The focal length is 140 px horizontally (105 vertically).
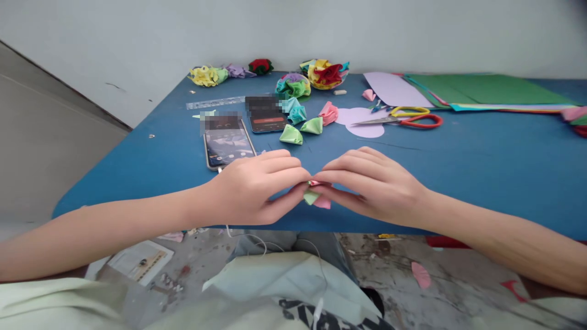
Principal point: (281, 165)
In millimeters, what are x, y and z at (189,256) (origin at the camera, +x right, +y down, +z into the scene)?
(-535, 707, 844)

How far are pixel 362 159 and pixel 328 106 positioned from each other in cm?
23.0

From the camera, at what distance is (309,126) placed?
269 mm

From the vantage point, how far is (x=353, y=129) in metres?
0.303

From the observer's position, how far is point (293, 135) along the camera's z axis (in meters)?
0.249

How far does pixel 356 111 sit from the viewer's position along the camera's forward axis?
34.3 centimetres

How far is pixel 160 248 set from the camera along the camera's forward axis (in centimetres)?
87.9

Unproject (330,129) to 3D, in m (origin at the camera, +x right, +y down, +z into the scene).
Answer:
(0.101, -0.097, 0.301)

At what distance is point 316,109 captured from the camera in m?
0.351

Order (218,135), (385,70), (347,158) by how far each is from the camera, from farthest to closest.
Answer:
(385,70) > (218,135) > (347,158)

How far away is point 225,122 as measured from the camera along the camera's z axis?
0.292 m

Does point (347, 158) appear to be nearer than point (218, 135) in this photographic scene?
Yes

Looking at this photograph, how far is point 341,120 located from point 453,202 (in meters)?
0.254

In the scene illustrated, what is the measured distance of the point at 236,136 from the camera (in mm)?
266

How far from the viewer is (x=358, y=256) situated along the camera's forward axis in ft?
2.852

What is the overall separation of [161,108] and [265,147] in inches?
11.70

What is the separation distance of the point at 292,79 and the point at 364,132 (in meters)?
0.235

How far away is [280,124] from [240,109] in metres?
0.119

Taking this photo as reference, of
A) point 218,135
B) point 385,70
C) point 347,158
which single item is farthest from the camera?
point 385,70

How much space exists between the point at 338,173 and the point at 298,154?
5.39 inches

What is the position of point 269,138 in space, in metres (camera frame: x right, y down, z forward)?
(-0.024, -0.069, 0.281)
